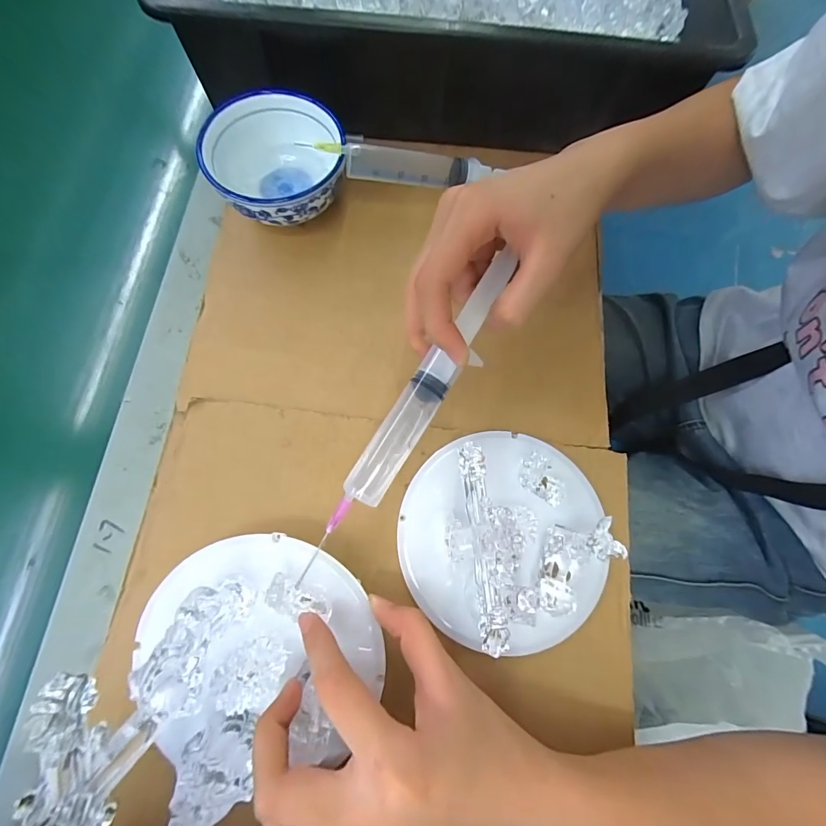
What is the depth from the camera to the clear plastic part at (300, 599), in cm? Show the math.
Edge pixels: (268, 586), (327, 620)
Real size across the view ≈ 3.5 cm
Apparent size = √((327 - 268)² + (620 - 586)²) = 68 px
Focal length ≈ 410 px
Depth = focal length · real size / apparent size = 410 · 3.5 / 68 = 21.1 cm
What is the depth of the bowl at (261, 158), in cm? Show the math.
Edge pixels: (197, 158), (345, 158)
Real size across the view ≈ 10.8 cm
Apparent size = 345 - 197 = 148 px
Depth = focal length · real size / apparent size = 410 · 10.8 / 148 = 29.9 cm
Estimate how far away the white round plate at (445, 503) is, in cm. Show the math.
Edge pixels: (502, 430), (502, 654)
Real size across the view ≈ 13.9 cm
Apparent size = 654 - 430 = 224 px
Depth = focal length · real size / apparent size = 410 · 13.9 / 224 = 25.4 cm
